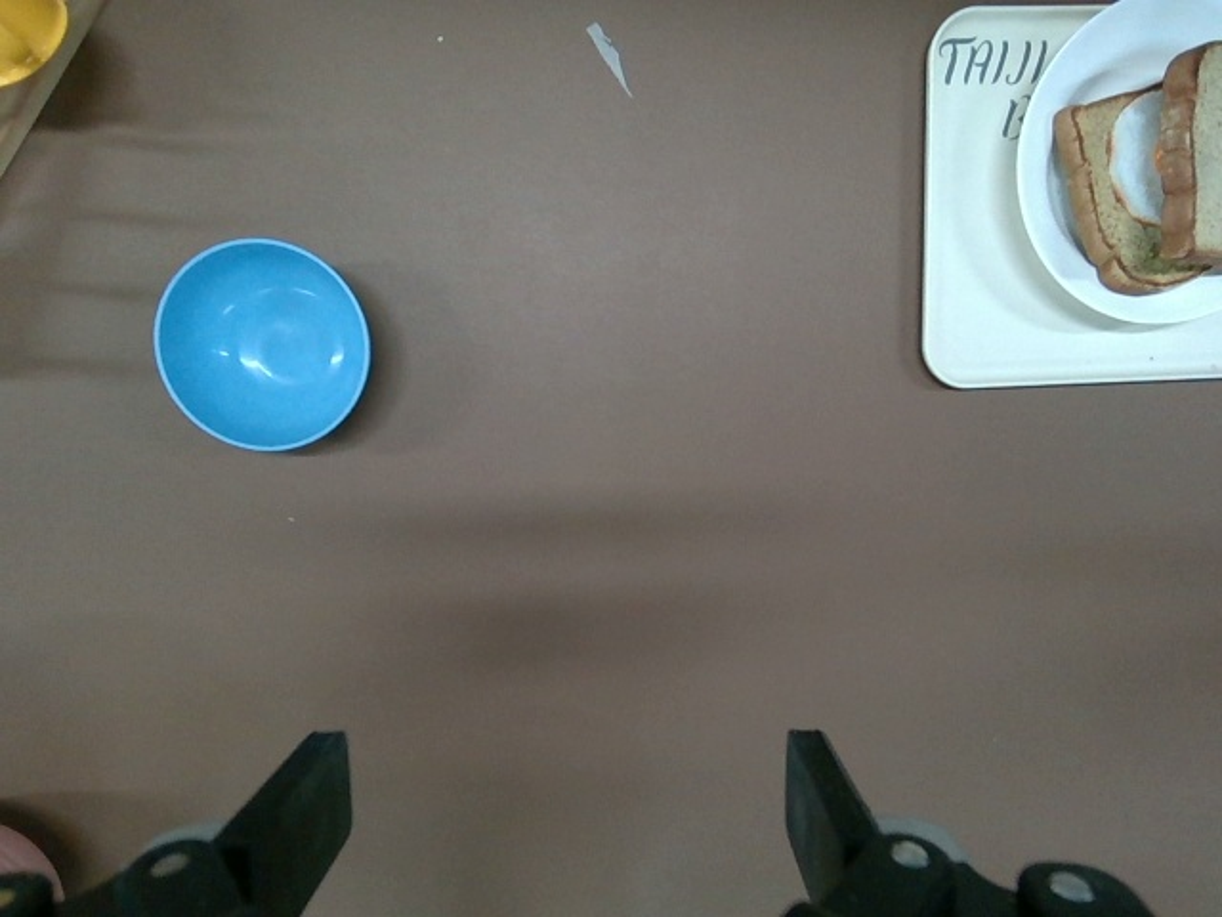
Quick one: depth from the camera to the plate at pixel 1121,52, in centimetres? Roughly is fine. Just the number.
52
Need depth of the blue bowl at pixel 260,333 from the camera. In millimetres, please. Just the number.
506
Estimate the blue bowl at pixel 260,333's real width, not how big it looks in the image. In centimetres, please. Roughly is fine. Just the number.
13
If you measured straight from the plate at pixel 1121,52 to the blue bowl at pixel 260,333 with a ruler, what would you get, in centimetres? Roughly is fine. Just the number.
63
